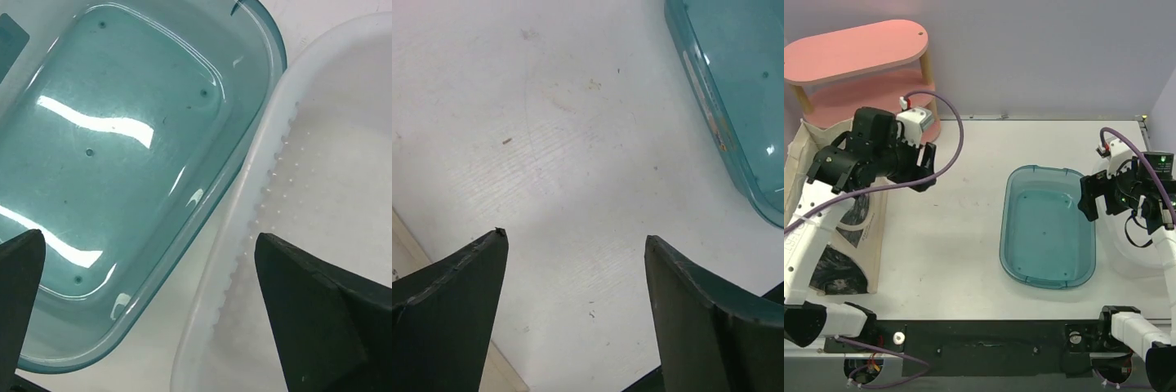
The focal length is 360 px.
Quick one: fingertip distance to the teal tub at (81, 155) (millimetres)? 243
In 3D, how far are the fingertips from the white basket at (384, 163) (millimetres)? 334
